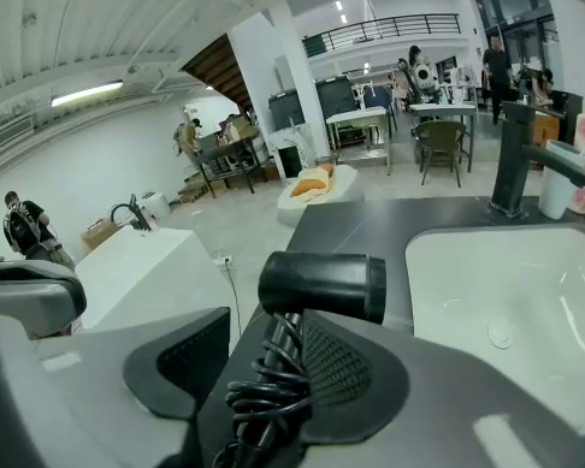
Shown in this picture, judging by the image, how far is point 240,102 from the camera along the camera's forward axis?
4014 millimetres

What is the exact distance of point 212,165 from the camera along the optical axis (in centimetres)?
332.7

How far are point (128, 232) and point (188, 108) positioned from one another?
15.235 ft

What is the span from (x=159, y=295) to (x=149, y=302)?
6.2 cm

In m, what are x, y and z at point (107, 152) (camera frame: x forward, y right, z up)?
(2.441, -3.840, 1.710)

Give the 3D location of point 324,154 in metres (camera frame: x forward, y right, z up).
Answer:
(2.558, 0.492, 1.172)

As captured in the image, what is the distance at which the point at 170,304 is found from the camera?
807mm

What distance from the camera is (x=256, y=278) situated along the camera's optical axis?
1.42 meters

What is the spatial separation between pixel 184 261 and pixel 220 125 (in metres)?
3.67

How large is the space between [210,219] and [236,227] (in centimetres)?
72.4

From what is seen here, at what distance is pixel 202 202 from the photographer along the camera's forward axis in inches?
131.13

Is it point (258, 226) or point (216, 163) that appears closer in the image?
point (258, 226)

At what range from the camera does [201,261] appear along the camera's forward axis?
1.01m

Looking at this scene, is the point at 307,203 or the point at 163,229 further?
the point at 307,203

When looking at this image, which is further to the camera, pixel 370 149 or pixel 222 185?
pixel 222 185

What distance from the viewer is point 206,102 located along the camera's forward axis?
14.667ft

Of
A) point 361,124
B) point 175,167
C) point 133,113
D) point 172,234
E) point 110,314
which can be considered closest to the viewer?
point 110,314

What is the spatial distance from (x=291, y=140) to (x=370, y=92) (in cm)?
130.8

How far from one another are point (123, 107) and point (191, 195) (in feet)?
8.39

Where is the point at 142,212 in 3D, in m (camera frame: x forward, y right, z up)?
(1.051, -1.082, 0.149)

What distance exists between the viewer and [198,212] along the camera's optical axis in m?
2.98

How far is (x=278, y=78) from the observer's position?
9.947 ft

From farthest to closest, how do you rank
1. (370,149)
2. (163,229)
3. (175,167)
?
1. (175,167)
2. (370,149)
3. (163,229)
